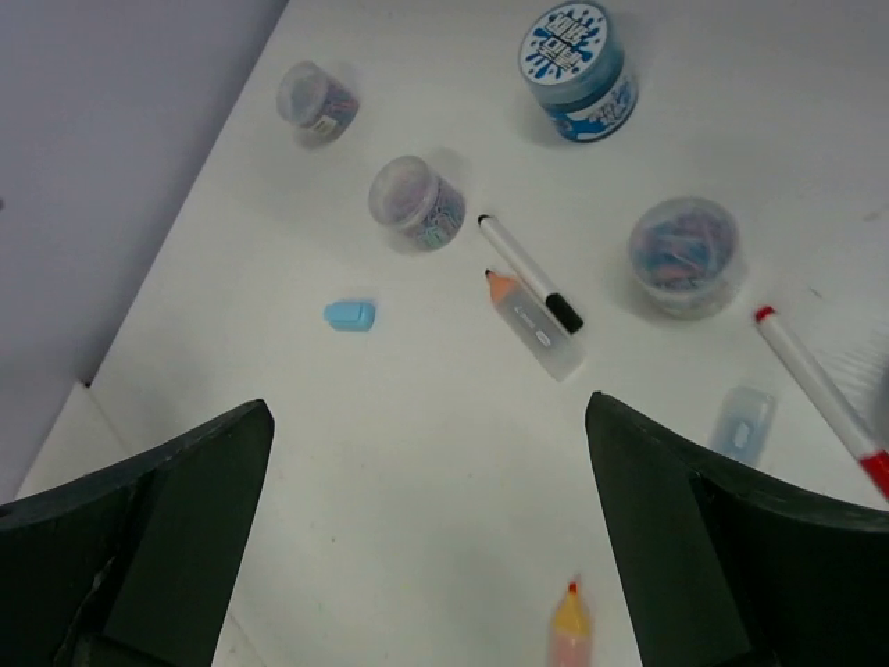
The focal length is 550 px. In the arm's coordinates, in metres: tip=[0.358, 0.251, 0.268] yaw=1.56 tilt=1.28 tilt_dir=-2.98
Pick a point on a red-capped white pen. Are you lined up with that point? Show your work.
Red-capped white pen: pixel (807, 371)
Going straight down, the gripper lands at: (633, 480)
Error right in the image ≈ 0.102 m
Error up in the image ≈ 0.050 m
Image right, in the arm's axes = (cos(yaw), sin(yaw)) = (cos(1.56), sin(1.56)) = (0.011, 1.000)
Image up, in the arm's axes = (-sin(yaw), cos(yaw)) = (-1.000, 0.011)
Move = error right · image right + error up · image up = 0.102 · (0.011, 1.000) + 0.050 · (-1.000, 0.011) = (-0.049, 0.103) m
Target = tip + move = (0.358, 0.251) + (-0.049, 0.103) = (0.309, 0.354) m
Distance to move = √((-0.049)² + 0.103²) = 0.114 m
Lined up (within 0.02 m)? 0.114 ≥ 0.02, so no
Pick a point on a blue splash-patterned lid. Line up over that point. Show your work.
Blue splash-patterned lid: pixel (570, 54)
Going straight down, the gripper lands at: (633, 480)
Error right in the image ≈ 0.015 m (as if seen from straight overhead; perspective puts the point's pixel left of the landing spot)
Error up in the image ≈ 0.254 m
Image right, in the arm's axes = (cos(yaw), sin(yaw)) = (cos(1.56), sin(1.56)) = (0.011, 1.000)
Image up, in the arm's axes = (-sin(yaw), cos(yaw)) = (-1.000, 0.011)
Move = error right · image right + error up · image up = 0.015 · (0.011, 1.000) + 0.254 · (-1.000, 0.011) = (-0.254, 0.018) m
Target = tip + move = (0.358, 0.251) + (-0.254, 0.018) = (0.104, 0.269) m
Distance to move = √((-0.254)² + 0.018²) = 0.255 m
Lined up before the move (within 0.02 m)? 0.255 ≥ 0.02, so no
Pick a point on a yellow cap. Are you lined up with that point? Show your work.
Yellow cap: pixel (572, 617)
Going straight down, the gripper lands at: (633, 480)
Error right in the image ≈ -0.045 m
Error up in the image ≈ -0.078 m
Image right, in the arm's axes = (cos(yaw), sin(yaw)) = (cos(1.56), sin(1.56)) = (0.011, 1.000)
Image up, in the arm's axes = (-sin(yaw), cos(yaw)) = (-1.000, 0.011)
Move = error right · image right + error up · image up = -0.045 · (0.011, 1.000) + (-0.078) · (-1.000, 0.011) = (0.078, -0.046) m
Target = tip + move = (0.358, 0.251) + (0.078, -0.046) = (0.436, 0.205) m
Distance to move = √(0.078² + (-0.046)²) = 0.091 m
Lined up (within 0.02 m)? 0.091 ≥ 0.02, so no
